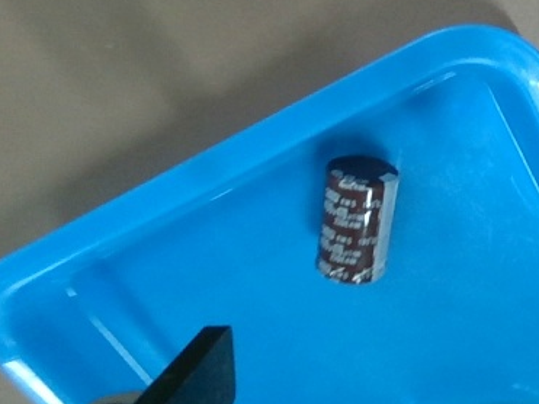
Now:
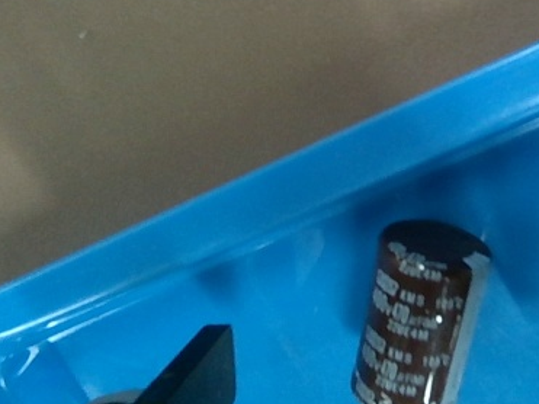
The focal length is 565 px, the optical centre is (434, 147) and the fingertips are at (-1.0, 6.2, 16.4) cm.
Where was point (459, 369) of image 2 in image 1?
[384, 247]
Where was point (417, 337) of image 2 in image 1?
[354, 227]
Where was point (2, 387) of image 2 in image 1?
[69, 296]
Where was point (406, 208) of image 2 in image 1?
[342, 148]
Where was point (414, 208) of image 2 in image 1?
[347, 148]
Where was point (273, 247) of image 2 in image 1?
[256, 179]
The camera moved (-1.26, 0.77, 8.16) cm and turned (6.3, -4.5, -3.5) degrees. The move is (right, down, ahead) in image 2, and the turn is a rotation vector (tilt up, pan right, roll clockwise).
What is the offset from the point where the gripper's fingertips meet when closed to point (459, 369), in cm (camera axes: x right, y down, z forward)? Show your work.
Same point in image 1: (384, 247)
Lens distortion: small
Without the rotation = (384, 247) rotated by (-6.3, 4.5, 3.5) degrees = (420, 310)
Shift in y = 310 - 369 = -59 px
Pixels from centre = 310 - 147 = 163 px
Depth = (focal length · move down - pixels from centre · move ahead) / shift = (565 · 0.77 - 163 · 8.16) / (-59) = (435.05 - 1330.08) / (-59) = -895.03 / (-59) = 15.2 cm
Right of the camera = (x - centre x) · depth / focal length = (459 - 434) · 15.2 / 565 = 0.7 cm
Down from the camera = (y - centre y) · depth / focal length = (369 - 147) · 15.2 / 565 = 6.0 cm
From the fingertips = (right, down, depth) - fingertips = (0.7, 6.0, 15.2) - (-1.0, 6.2, 16.4) = (1.7, -0.2, -1.2) cm
Between the fingers? yes
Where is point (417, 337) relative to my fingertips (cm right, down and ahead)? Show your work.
Same point in image 1: (354, 227)
Lens distortion: small
Without the rotation = (354, 227) rotated by (-6.3, 4.5, 3.5) degrees = (391, 287)
Shift in y = 287 - 337 = -50 px
Pixels from centre = 287 - 147 = 140 px
Depth = (focal length · move down - pixels from centre · move ahead) / shift = (565 · 0.77 - 140 · 8.16) / (-50) = (435.05 - 1142.4) / (-50) = -707.35 / (-50) = 14.1 cm
Right of the camera = (x - centre x) · depth / focal length = (417 - 434) · 14.1 / 565 = -0.4 cm
Down from the camera = (y - centre y) · depth / focal length = (337 - 147) · 14.1 / 565 = 4.7 cm
From the fingertips = (right, down, depth) - fingertips = (-0.4, 4.7, 14.1) - (-1.0, 6.2, 16.4) = (0.6, -1.5, -2.3) cm
Between the fingers? maybe
